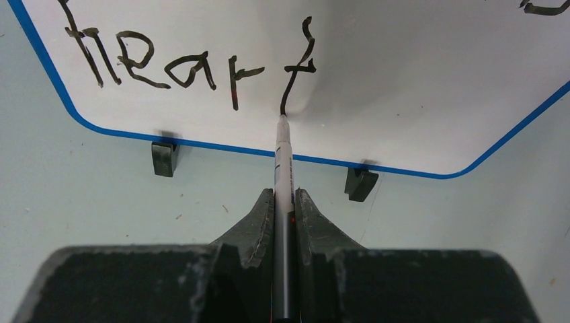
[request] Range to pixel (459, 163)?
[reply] I'd estimate 22.5 cm.
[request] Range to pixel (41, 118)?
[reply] I'd estimate 21.5 cm.
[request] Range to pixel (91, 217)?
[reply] I'd estimate 22.4 cm.
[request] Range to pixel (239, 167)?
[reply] I'd estimate 23.8 cm.
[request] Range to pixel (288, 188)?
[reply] I'd estimate 13.7 cm.
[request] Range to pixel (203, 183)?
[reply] I'd estimate 23.4 cm.
